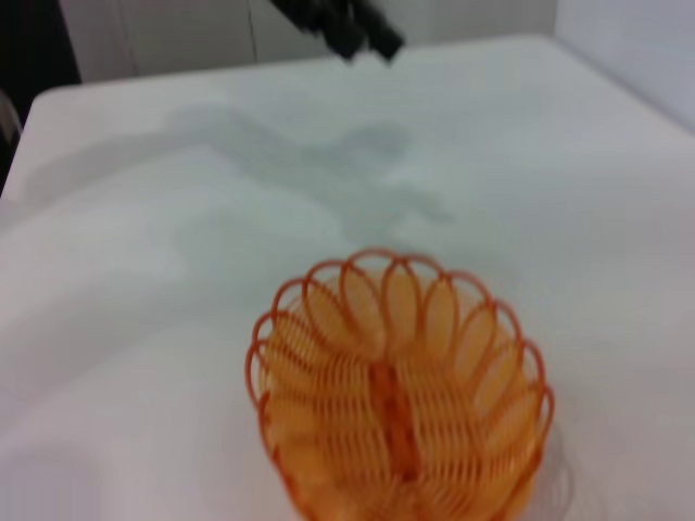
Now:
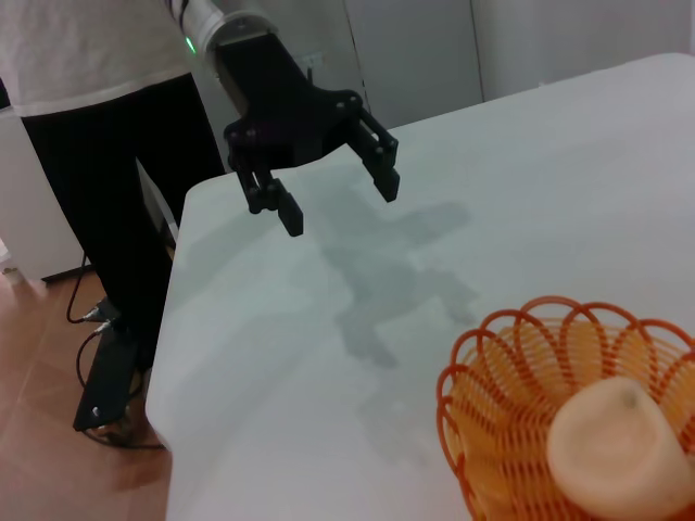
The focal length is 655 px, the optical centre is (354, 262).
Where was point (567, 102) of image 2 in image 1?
[422, 66]
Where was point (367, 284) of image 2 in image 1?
[207, 228]
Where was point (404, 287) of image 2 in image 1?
[244, 233]
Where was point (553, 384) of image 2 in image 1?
[373, 330]
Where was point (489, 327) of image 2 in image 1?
[315, 276]
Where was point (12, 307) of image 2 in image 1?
out of view
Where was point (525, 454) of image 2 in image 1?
[336, 391]
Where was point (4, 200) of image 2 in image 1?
out of view
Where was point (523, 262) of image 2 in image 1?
[361, 216]
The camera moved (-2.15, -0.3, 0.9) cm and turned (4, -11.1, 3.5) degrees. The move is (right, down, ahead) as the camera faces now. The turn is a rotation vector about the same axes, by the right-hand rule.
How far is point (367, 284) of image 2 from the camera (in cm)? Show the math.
In image 1: (207, 228)
Lens distortion: small
Corrected for the turn = (207, 228) rotated by (-4, 11.1, -3.5) degrees = (336, 279)
Parallax in x = 336 - 367 = -31 px
Pixels from centre = 336 - 354 = -18 px
Depth = (focal length * move right - pixels from centre * move ahead) / parallax = (655 * (-2.15) - (-18) * 0.9) / (-31) = (-1408.25 - (-16.2)) / (-31) = -1392.05 / (-31) = 44.9 cm
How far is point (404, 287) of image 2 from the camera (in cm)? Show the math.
In image 1: (244, 233)
Lens distortion: small
Corrected for the turn = (244, 233) rotated by (-4, 11.1, -3.5) degrees = (372, 282)
Parallax in x = 372 - 404 = -32 px
Pixels from centre = 372 - 354 = 18 px
Depth = (focal length * move right - pixels from centre * move ahead) / parallax = (655 * (-2.15) - 18 * 0.9) / (-32) = (-1408.25 - 16.2) / (-32) = -1424.45 / (-32) = 44.5 cm
